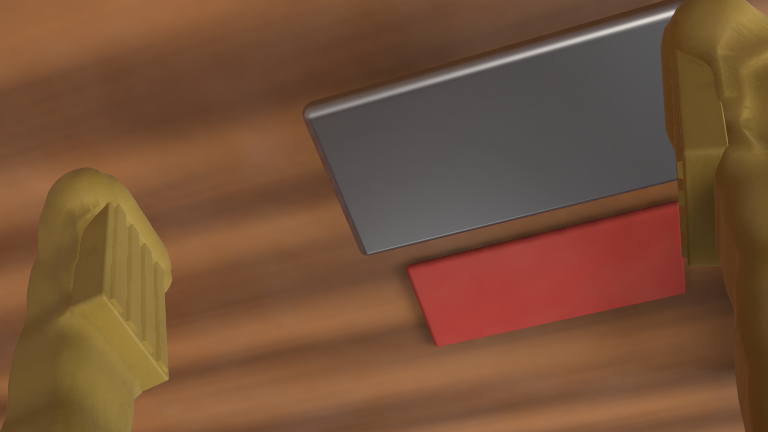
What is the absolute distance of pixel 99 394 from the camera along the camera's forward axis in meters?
0.10

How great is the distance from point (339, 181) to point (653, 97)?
0.09 meters

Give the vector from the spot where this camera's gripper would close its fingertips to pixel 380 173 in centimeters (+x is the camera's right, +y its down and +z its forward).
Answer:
(-0.2, 0.1, 6.5)

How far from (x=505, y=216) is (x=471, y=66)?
0.05 metres

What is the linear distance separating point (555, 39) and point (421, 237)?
71 millimetres

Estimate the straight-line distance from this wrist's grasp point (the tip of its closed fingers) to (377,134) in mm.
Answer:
58

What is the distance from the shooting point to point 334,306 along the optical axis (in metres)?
0.30

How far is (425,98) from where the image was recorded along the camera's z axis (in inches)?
7.32

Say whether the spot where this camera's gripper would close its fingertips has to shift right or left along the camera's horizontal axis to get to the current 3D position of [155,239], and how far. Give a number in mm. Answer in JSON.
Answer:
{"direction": "left", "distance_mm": 47}

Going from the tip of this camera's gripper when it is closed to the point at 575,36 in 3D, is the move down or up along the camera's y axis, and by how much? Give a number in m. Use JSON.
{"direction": "up", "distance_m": 0.032}

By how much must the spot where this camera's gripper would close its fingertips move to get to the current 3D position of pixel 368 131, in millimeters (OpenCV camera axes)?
(-5, -10, 57)

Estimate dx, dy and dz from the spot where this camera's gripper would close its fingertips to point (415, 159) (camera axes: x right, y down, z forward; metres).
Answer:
(0.008, -0.003, 0.062)

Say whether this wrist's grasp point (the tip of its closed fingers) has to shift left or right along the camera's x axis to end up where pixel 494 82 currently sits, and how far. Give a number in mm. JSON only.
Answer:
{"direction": "right", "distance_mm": 28}

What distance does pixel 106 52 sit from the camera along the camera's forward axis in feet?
0.75

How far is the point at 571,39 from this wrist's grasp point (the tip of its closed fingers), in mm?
71

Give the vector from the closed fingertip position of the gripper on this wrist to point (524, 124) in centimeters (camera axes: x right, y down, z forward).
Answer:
(3.8, -1.2, 5.6)

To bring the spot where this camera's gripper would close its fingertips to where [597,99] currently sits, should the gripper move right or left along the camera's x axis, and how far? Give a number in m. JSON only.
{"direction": "right", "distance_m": 0.056}

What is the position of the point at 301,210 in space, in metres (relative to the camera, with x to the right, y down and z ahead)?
(-0.032, -0.002, 0.270)

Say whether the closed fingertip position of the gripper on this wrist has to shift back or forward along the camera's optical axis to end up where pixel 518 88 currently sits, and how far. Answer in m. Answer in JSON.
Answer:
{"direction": "forward", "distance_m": 0.049}

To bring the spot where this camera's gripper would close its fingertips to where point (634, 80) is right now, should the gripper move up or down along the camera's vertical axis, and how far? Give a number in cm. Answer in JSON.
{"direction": "up", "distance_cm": 2.3}
